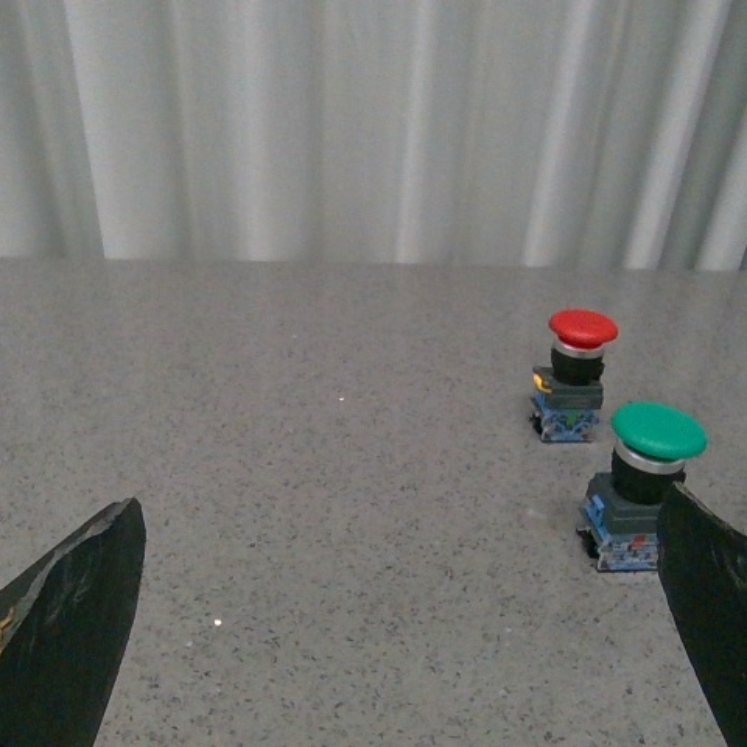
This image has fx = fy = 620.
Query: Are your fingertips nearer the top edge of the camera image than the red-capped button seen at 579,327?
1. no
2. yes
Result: 1
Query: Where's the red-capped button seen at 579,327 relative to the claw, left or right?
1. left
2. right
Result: 2
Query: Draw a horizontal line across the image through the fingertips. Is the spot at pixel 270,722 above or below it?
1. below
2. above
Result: 1
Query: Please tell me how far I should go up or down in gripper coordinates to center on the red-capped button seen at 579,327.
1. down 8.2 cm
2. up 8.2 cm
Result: 1
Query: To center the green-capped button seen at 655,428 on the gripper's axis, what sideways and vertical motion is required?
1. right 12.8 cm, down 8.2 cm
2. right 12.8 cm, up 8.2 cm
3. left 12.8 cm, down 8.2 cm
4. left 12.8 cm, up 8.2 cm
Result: 1
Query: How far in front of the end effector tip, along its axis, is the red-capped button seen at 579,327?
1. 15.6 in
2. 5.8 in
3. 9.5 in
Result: 3
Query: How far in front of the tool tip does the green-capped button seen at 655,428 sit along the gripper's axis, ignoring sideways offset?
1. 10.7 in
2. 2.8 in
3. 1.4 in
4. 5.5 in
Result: 4
